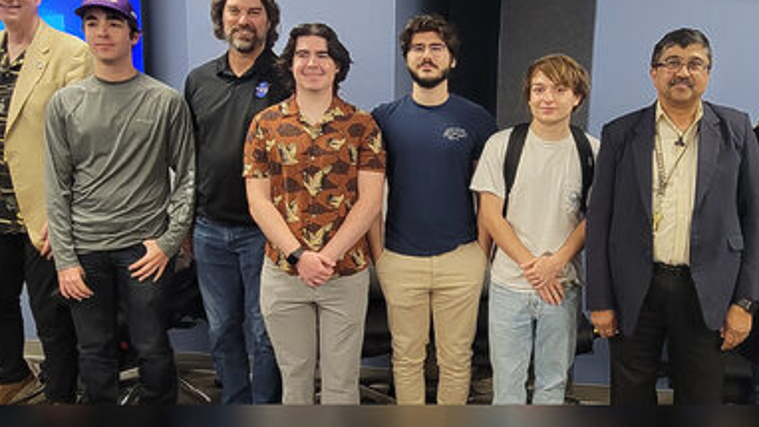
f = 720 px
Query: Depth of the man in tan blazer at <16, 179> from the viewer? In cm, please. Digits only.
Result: 273.7
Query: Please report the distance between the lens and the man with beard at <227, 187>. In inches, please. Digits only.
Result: 114.3
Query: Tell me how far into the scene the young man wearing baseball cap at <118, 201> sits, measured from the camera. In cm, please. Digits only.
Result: 272.7
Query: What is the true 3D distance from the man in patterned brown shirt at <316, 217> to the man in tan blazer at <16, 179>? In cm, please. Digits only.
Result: 114.1
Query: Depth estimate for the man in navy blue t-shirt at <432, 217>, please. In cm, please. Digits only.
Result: 289.4
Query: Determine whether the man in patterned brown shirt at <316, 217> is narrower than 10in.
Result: nope
